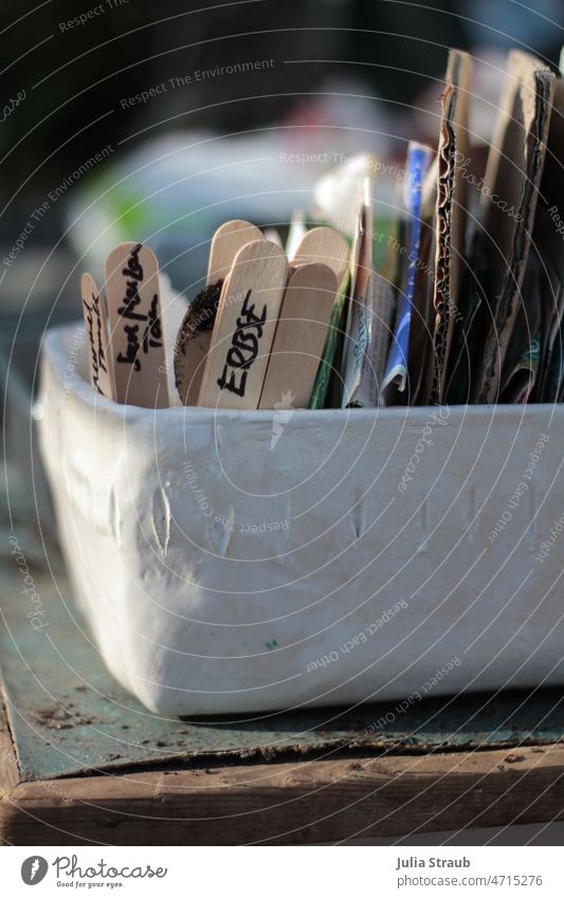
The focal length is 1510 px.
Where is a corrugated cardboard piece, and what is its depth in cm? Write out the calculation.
Position in the image: (450, 212)
Endpoints: (440, 399), (456, 50)
Apparent size = √((456 - 440)² + (399 - 50)²) = 349 px
Real size ≈ 11.1 cm
Distance from the camera = focal length · real size / apparent size = 1510 · 11.1 / 349 = 48.0 cm
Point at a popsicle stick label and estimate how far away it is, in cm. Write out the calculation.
Position in the image: (135, 326)
Endpoints: (127, 243), (144, 406)
Apparent size = √((144 - 127)² + (406 - 243)²) = 164 px
Real size ≈ 5.4 cm
Distance from the camera = focal length · real size / apparent size = 1510 · 5.4 / 164 = 49.7 cm
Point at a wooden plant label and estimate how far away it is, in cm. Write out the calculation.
Position in the image: (206, 308)
Endpoints: (179, 395), (238, 219)
Apparent size = √((238 - 179)² + (395 - 219)²) = 186 px
Real size ≈ 6.1 cm
Distance from the camera = focal length · real size / apparent size = 1510 · 6.1 / 186 = 49.5 cm
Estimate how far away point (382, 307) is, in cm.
50.1
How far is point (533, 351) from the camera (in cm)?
50.0
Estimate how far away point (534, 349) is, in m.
0.501
